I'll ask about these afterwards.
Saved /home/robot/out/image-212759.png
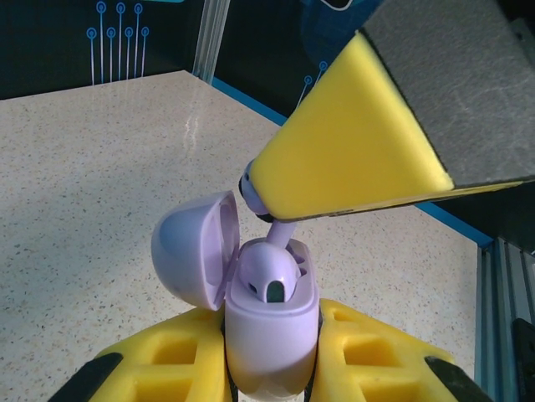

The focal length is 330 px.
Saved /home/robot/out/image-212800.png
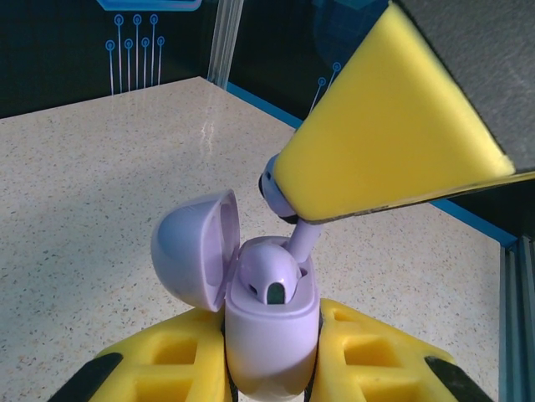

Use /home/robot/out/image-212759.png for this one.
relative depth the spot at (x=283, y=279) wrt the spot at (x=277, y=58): -25.1 inches.
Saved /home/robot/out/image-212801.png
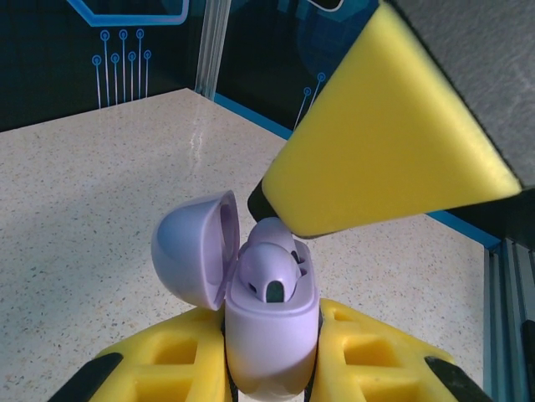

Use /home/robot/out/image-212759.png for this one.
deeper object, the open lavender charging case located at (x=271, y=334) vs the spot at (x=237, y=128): The spot at (x=237, y=128).
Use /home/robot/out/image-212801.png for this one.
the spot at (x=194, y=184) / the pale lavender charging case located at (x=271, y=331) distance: 17.9 inches.
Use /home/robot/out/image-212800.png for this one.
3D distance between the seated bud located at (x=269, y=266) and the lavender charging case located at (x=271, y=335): 0.5 inches.
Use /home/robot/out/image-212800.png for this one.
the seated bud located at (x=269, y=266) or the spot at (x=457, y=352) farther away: The spot at (x=457, y=352).
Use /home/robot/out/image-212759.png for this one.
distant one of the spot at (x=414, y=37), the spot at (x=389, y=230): The spot at (x=389, y=230).
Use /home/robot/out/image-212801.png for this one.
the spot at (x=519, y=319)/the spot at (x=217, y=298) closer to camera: The spot at (x=217, y=298).
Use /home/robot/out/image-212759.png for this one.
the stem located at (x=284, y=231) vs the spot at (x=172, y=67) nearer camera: The stem located at (x=284, y=231).
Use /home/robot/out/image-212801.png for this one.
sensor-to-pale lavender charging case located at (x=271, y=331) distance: 2.4 inches.
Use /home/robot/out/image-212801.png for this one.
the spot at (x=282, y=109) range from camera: 29.5 inches.
